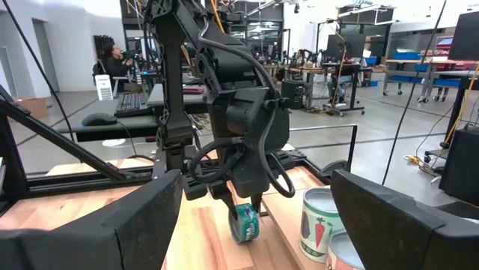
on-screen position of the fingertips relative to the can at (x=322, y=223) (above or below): above
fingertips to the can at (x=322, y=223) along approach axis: 16 cm
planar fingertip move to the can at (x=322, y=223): right: 10 cm / down: 16 cm
